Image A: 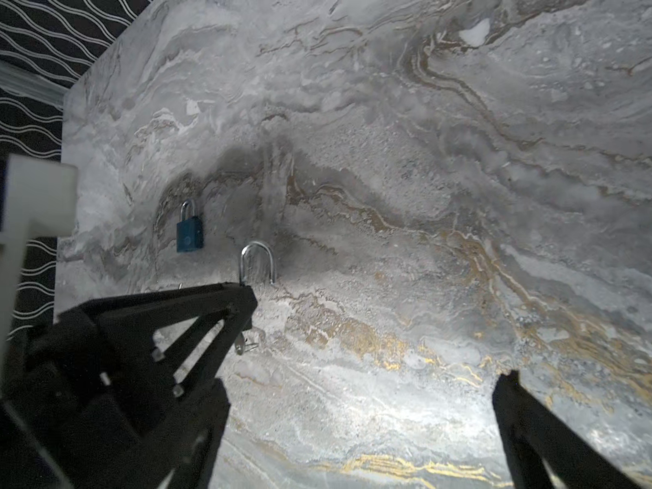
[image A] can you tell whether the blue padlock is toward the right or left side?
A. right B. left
B
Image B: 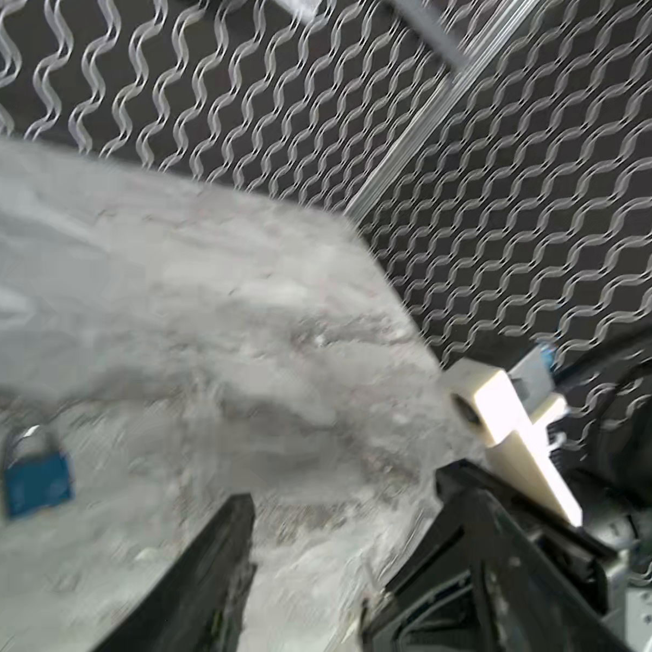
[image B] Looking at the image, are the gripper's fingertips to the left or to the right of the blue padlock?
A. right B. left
A
